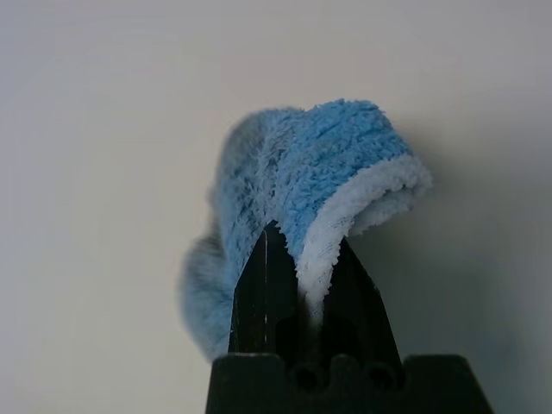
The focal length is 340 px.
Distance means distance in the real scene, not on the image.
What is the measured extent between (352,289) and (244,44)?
233 mm

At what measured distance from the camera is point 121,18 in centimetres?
30.7

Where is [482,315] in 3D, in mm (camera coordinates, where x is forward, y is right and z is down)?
(181, 115, 59)

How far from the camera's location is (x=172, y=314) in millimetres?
227

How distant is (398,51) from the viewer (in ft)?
0.744

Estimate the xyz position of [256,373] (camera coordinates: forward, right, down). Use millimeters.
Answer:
(63, -3, 31)

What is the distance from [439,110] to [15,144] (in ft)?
1.167

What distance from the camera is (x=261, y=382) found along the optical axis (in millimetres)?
61

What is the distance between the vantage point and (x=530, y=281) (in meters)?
0.178

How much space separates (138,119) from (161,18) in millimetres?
96

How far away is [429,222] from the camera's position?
7.85 inches

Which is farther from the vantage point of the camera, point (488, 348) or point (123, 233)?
point (123, 233)

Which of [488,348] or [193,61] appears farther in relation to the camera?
[193,61]

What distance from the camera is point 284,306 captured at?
8.4 centimetres

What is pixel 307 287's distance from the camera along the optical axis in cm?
9.1

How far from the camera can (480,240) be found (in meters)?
0.189

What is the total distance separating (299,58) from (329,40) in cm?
2.4

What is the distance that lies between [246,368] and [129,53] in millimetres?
306

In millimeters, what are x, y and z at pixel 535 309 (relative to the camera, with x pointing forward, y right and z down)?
(175, 139, 54)

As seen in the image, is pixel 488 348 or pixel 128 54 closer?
pixel 488 348

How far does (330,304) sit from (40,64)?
0.375 meters
